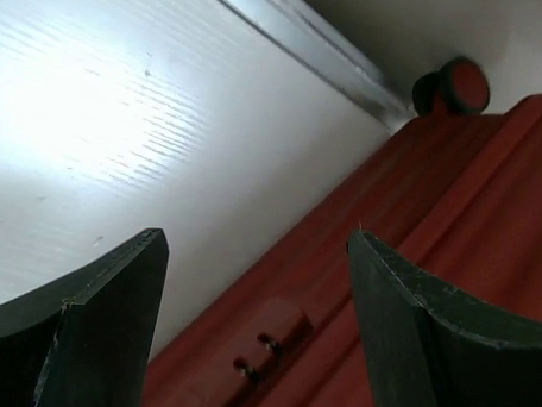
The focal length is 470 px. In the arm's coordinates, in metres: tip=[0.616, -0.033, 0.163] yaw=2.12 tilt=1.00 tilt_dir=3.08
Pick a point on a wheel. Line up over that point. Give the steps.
Wheel: pixel (465, 94)
Where the gripper would land: (96, 193)
Error right in the picture ≈ 0.297 m
Error up in the picture ≈ 0.062 m
Picture right, in the arm's axes = (cos(yaw), sin(yaw)) = (cos(2.12), sin(2.12)) = (-0.522, 0.853)
Picture up, in the arm's axes = (-sin(yaw), cos(yaw)) = (-0.853, -0.522)
Move = error right × picture right + error up × picture up = 0.297 × (-0.522, 0.853) + 0.062 × (-0.853, -0.522) = (-0.208, 0.221) m
New position = tip + move = (0.616, -0.033) + (-0.208, 0.221) = (0.408, 0.188) m
Length of the move = √((-0.208)² + 0.221²) = 0.303 m
Lined up to begin with (within 0.02 m)? 0.303 ≥ 0.02, so no
